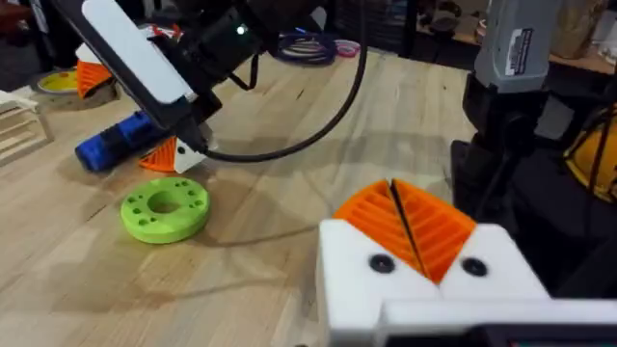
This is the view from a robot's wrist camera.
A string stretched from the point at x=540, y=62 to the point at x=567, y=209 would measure 40.2 inches.
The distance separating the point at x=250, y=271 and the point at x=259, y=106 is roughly 13.6 inches.
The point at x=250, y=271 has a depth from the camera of 13.3 inches.
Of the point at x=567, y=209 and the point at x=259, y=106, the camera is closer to the point at x=259, y=106.
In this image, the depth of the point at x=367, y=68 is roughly 31.9 inches.
